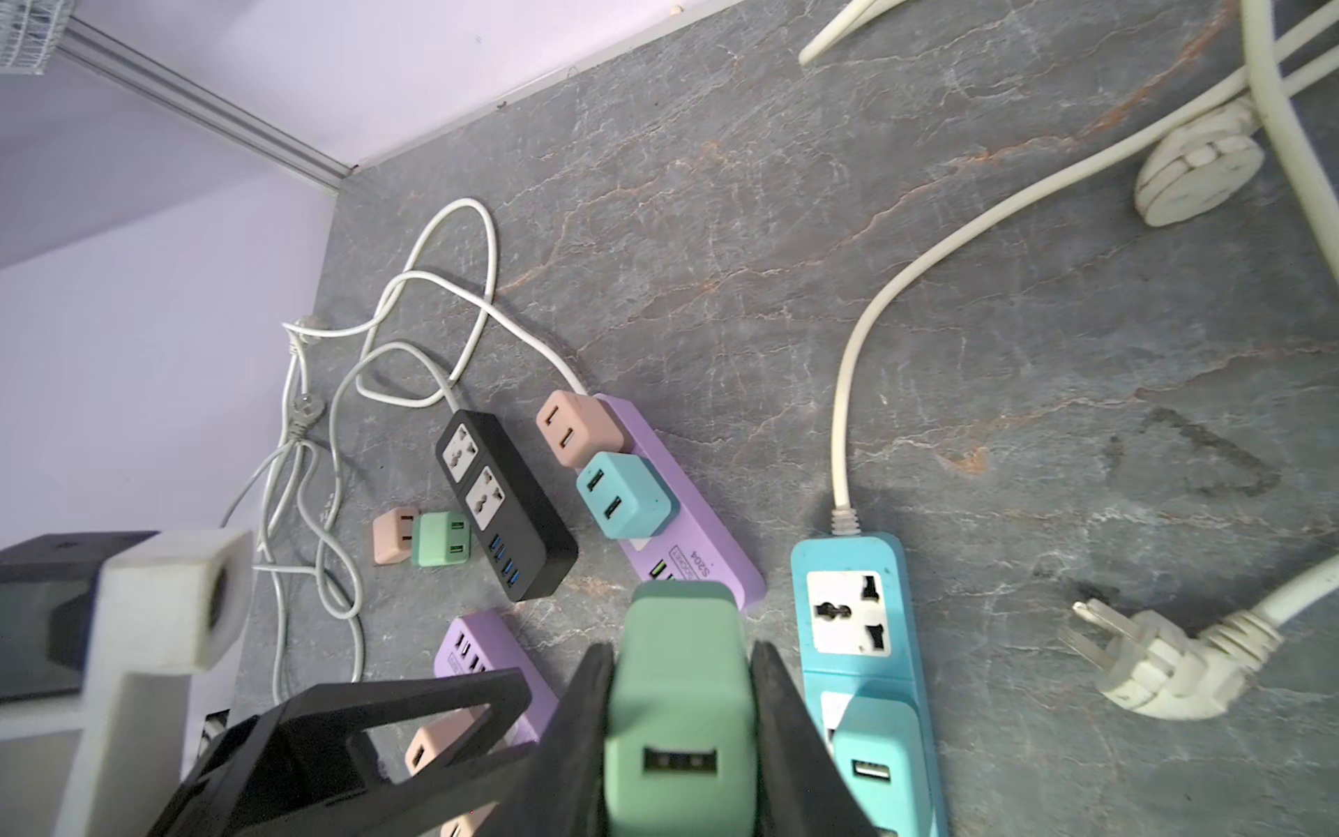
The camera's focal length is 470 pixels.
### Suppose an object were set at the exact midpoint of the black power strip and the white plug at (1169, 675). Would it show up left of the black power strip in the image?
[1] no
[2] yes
1

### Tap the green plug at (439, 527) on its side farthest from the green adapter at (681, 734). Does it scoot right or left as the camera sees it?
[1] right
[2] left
1

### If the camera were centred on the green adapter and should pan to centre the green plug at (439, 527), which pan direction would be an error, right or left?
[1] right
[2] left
1

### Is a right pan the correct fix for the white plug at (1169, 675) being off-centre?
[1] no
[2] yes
2

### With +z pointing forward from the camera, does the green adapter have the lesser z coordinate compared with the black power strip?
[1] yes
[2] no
1

